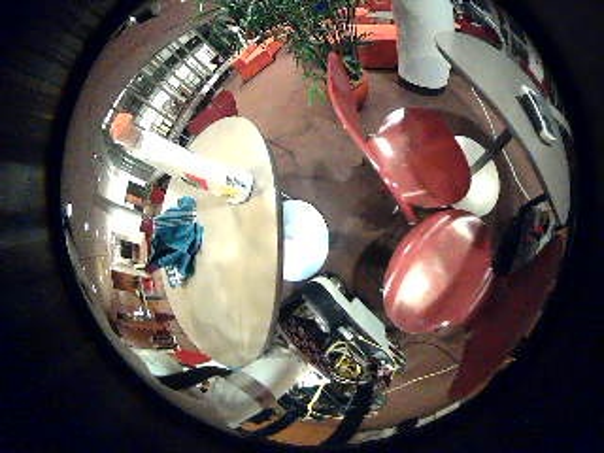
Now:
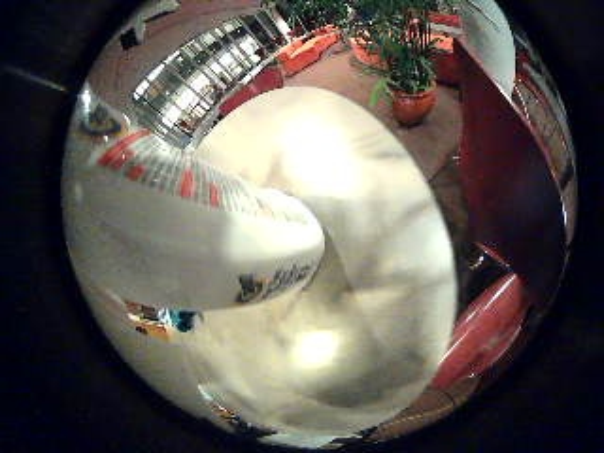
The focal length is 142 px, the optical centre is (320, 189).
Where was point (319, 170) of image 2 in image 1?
[241, 159]
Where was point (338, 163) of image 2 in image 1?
[246, 154]
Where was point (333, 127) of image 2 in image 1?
[246, 140]
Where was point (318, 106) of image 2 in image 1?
[242, 130]
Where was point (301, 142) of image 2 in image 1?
[235, 149]
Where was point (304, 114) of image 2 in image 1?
[237, 135]
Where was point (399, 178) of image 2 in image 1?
[260, 155]
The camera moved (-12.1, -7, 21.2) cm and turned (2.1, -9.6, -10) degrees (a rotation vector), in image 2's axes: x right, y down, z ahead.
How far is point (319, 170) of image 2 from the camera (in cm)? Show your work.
Same point in image 1: (241, 159)
Lens distortion: too large to triangulate
Depth ≈ 13.0 cm
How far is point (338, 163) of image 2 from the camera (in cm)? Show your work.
Same point in image 1: (246, 154)
Lens distortion: too large to triangulate
Depth ≈ 12.4 cm
